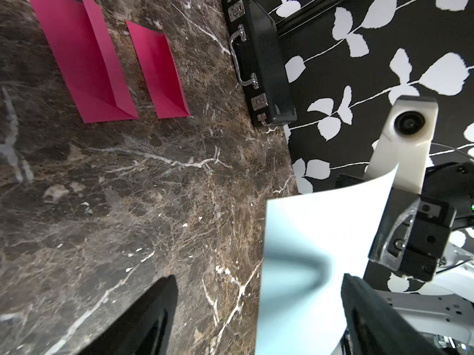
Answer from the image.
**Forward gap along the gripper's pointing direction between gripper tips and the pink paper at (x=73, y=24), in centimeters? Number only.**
17.7

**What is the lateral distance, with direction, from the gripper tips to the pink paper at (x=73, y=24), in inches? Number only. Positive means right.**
-7.3

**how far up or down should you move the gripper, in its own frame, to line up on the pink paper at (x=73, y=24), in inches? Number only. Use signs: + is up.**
4.8

